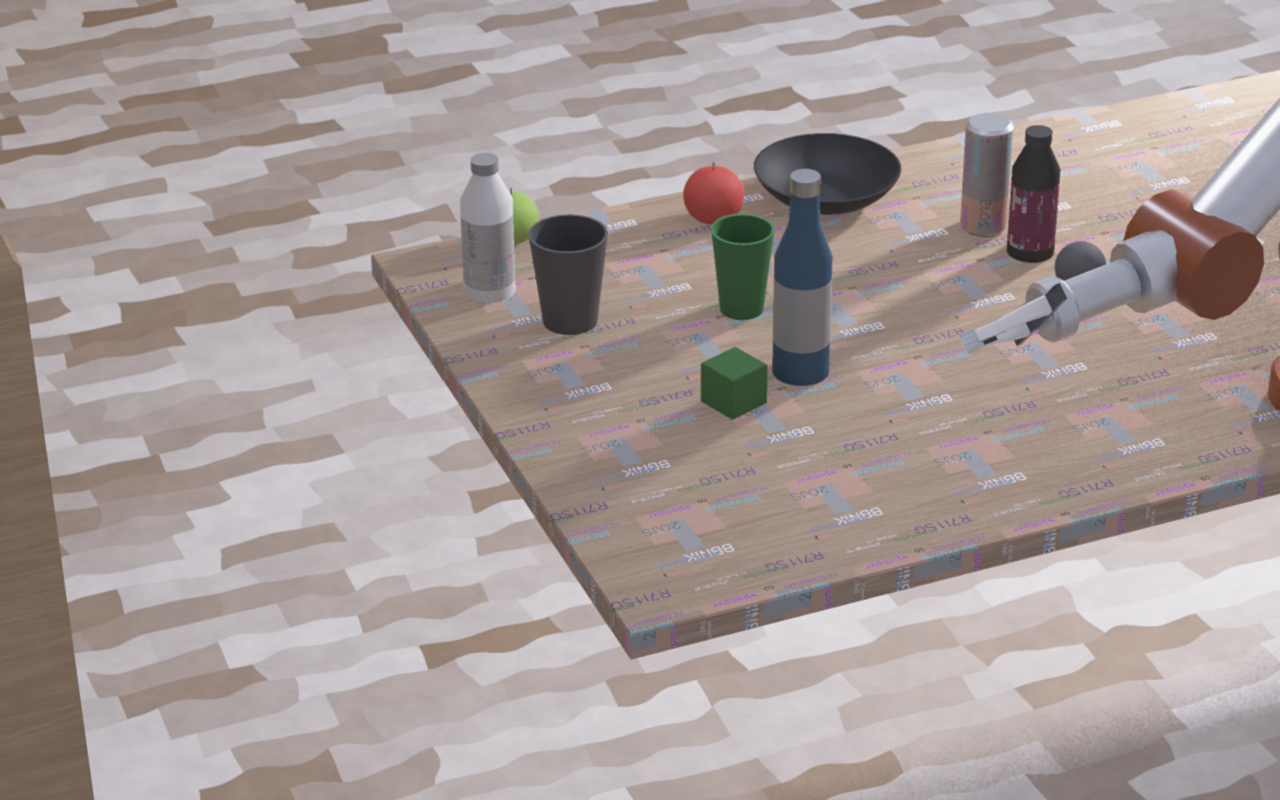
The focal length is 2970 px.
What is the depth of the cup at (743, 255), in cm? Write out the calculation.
Real size: about 11.3 cm
Endpoints: (743, 214), (743, 319)
Size in pixels = 319 - 214 = 105 px
Distance from the camera = focal length * real size / size in pixels = 2970 * 11.3 / 105 = 319.6 cm
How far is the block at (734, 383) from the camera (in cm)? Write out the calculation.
Real size: about 7.6 cm
Endpoints: (734, 347), (734, 418)
Size in pixels = 418 - 347 = 71 px
Distance from the camera = focal length * real size / size in pixels = 2970 * 7.6 / 71 = 317.9 cm
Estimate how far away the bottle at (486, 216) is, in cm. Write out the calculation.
Real size: about 16.9 cm
Endpoints: (484, 153), (489, 302)
Size in pixels = sqrt((489 - 484)^2 + (302 - 153)^2) = 149 px
Distance from the camera = focal length * real size / size in pixels = 2970 * 16.9 / 149 = 336.9 cm
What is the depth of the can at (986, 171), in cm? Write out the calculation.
Real size: about 14.1 cm
Endpoints: (983, 236), (990, 113)
Size in pixels = sqrt((990 - 983)^2 + (236 - 113)^2) = 123 px
Distance from the camera = focal length * real size / size in pixels = 2970 * 14.1 / 123 = 340.5 cm
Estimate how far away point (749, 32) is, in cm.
588.0
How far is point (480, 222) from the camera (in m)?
3.18
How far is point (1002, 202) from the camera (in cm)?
333.2
